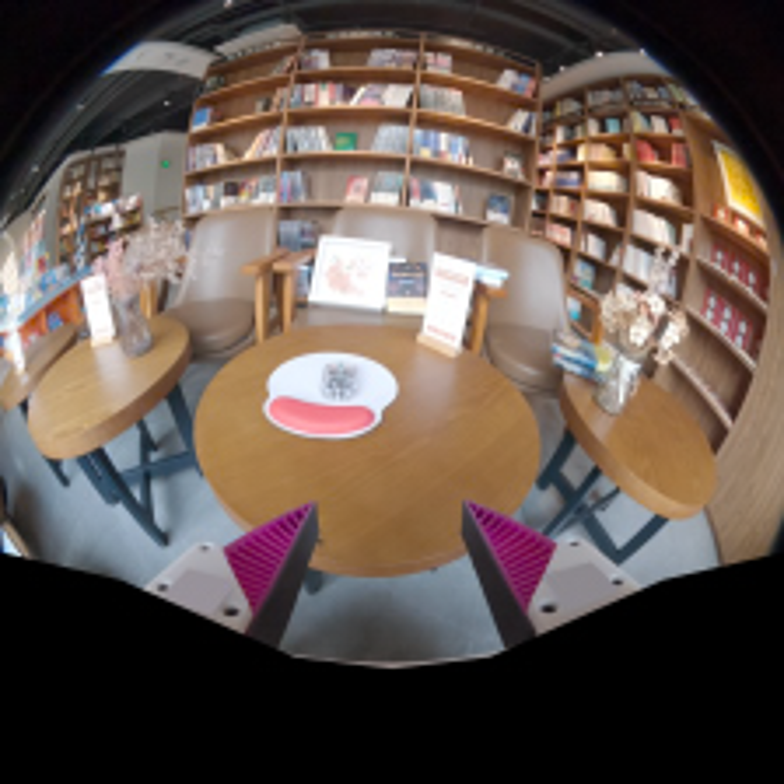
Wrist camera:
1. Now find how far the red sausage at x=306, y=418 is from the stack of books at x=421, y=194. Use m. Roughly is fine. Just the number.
1.93
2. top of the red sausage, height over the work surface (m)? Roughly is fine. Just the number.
0.02
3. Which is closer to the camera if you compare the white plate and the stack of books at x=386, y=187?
white plate
